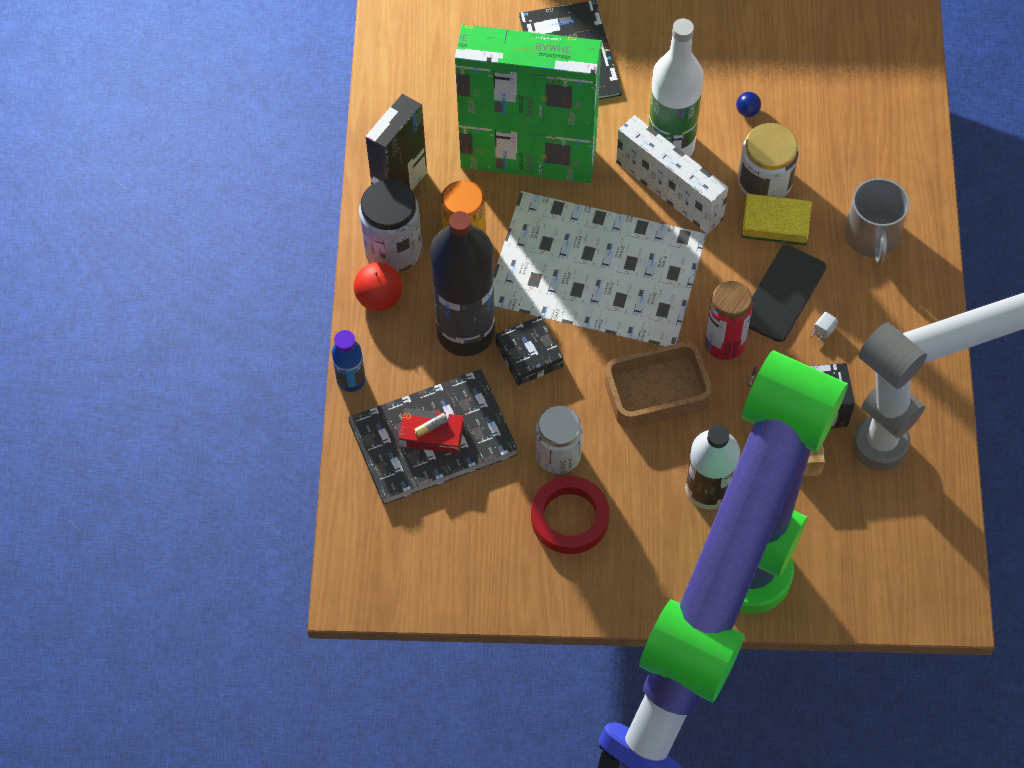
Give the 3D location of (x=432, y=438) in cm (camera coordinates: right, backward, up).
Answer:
(-11.5, -299.4, -7.9)

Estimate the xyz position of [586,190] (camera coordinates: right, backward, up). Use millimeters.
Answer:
(116, -3244, 302)

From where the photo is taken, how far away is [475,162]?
10.647ft

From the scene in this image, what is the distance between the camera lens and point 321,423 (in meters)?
3.829

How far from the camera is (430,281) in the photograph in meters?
3.170

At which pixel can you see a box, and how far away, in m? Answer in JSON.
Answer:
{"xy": [527, 102], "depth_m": 3.083}

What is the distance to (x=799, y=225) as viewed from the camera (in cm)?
317.8

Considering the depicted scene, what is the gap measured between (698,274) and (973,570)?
613 mm

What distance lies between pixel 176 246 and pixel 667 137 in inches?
47.43

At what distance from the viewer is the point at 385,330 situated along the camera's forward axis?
3.130 meters

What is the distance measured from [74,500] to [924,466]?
158.0 centimetres

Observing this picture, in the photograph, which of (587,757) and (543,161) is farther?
(587,757)

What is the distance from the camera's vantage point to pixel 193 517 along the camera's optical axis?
3742 millimetres

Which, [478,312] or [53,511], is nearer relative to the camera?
[478,312]

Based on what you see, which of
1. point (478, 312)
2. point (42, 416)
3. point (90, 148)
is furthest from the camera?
point (90, 148)

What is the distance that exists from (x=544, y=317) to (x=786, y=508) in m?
0.614

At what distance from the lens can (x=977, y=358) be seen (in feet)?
12.734

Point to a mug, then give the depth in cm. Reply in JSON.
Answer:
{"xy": [876, 218], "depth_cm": 321.1}

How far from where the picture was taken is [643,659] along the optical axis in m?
2.477
